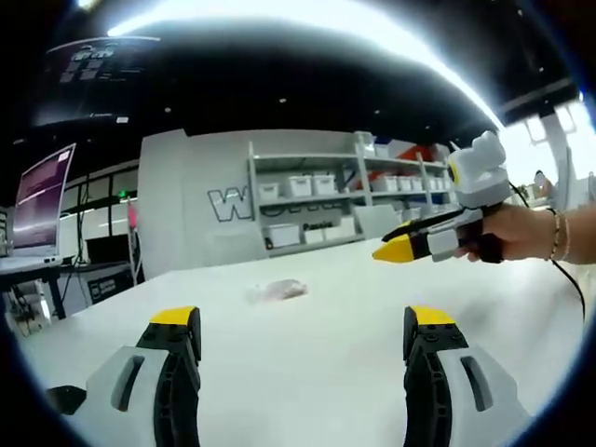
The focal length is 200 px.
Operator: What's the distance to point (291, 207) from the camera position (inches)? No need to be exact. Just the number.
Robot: 113
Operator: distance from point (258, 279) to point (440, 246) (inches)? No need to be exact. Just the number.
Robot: 20
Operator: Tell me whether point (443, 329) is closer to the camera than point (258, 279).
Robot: Yes
